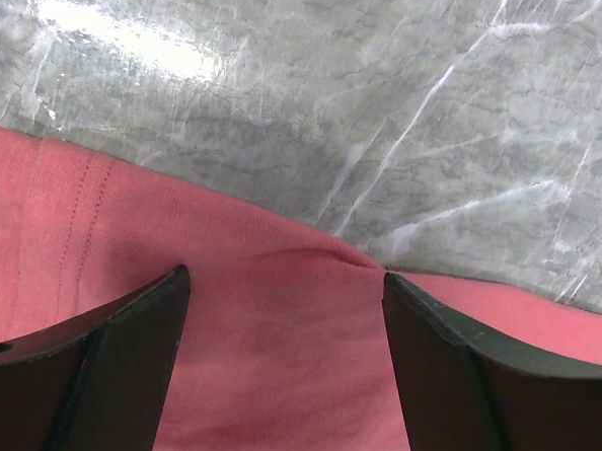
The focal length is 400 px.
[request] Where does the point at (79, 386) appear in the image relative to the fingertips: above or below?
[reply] below
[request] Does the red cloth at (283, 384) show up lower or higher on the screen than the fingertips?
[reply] lower
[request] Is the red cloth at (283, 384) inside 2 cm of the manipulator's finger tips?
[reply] no
